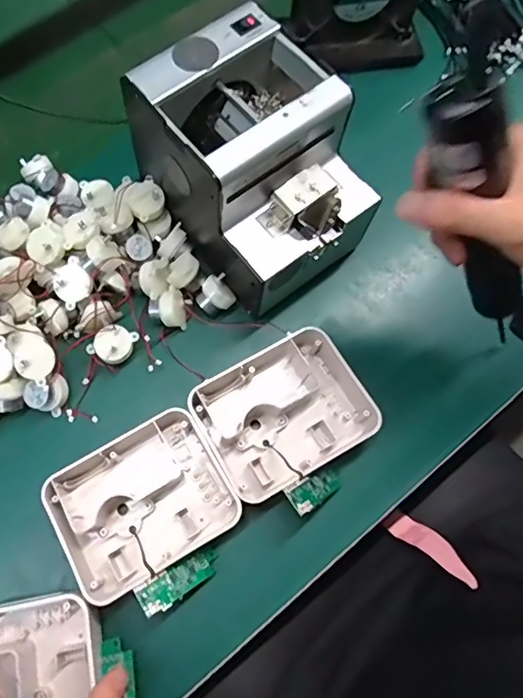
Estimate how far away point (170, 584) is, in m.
0.37
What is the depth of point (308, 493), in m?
0.38
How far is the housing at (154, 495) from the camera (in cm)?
39.9
